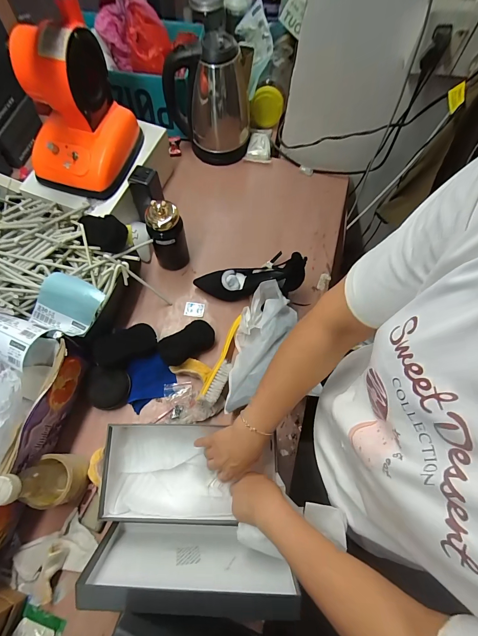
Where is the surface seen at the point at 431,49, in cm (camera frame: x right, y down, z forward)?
(34.9, -47.7, 67.5)

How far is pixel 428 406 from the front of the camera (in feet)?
0.754

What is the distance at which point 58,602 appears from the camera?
16.97 inches

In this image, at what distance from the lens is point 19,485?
14.65 inches

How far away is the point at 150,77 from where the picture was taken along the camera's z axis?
2.658 ft

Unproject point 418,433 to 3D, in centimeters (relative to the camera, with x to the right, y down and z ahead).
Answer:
(14.5, 9.9, 24.2)

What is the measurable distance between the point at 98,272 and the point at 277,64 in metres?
0.813

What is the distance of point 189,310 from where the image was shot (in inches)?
27.83

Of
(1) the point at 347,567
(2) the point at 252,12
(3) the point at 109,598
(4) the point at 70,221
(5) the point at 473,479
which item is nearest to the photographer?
(5) the point at 473,479

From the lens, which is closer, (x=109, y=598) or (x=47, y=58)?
(x=109, y=598)

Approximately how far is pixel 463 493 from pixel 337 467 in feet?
0.745

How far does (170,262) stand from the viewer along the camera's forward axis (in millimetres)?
726

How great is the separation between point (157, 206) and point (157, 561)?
64.0 centimetres

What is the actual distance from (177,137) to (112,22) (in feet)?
0.859

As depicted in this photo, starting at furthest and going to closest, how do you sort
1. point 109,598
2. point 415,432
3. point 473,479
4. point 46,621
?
point 46,621, point 109,598, point 415,432, point 473,479

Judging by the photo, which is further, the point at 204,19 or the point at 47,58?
the point at 204,19

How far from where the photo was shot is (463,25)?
654mm

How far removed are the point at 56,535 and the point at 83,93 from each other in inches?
32.37

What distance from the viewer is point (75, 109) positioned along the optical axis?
61.3cm

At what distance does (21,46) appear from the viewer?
0.551 metres

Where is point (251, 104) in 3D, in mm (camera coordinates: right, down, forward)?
(25, -565, 944)

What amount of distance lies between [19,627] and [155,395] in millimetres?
454

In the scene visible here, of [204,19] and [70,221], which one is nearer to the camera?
[70,221]
